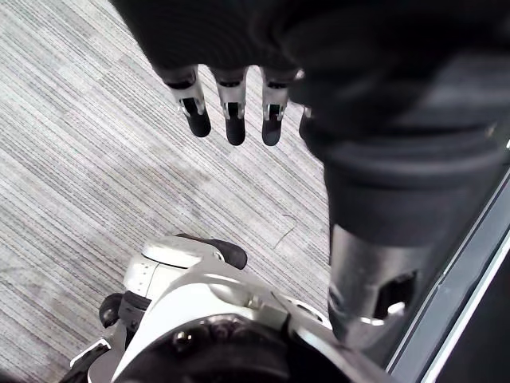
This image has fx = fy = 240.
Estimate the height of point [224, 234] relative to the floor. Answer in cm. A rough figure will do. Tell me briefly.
It's 0 centimetres up.
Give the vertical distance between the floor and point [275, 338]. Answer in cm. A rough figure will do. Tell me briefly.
Its height is 50 centimetres.
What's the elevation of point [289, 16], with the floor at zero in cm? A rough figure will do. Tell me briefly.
Its height is 56 centimetres.
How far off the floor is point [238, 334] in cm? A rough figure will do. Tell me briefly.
It's 50 centimetres up.
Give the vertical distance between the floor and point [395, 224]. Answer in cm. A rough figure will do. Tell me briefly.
It's 55 centimetres up.
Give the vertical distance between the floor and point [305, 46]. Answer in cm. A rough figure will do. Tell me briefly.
It's 56 centimetres up.
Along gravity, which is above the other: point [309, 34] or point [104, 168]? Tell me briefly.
It's point [309, 34].
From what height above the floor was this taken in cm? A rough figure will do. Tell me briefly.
The camera is at 61 centimetres.
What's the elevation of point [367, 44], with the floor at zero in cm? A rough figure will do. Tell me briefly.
Its height is 57 centimetres.
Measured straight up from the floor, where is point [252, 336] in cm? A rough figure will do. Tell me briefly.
Its height is 50 centimetres.
